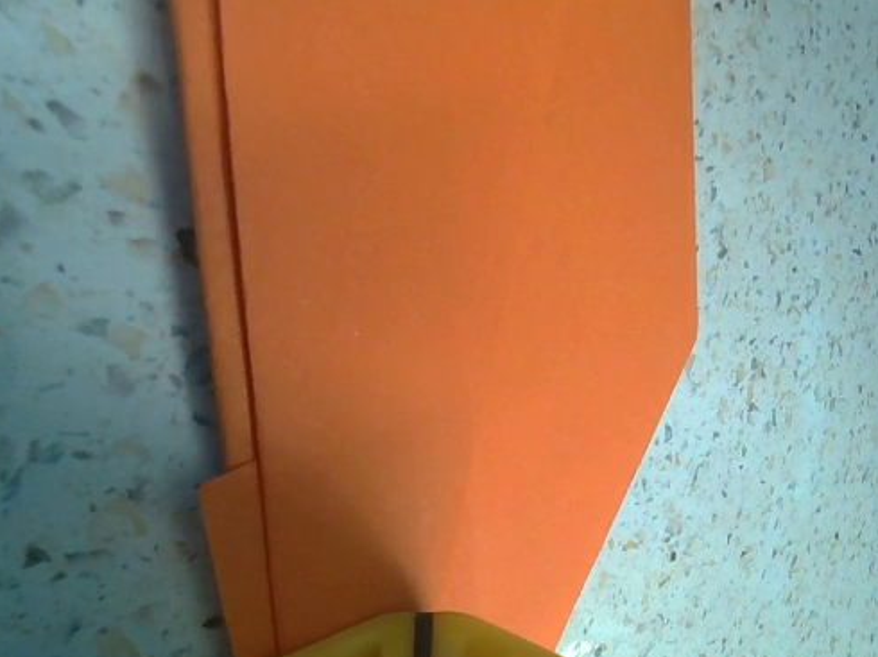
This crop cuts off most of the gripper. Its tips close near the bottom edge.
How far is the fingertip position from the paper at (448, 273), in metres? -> about 0.05 metres
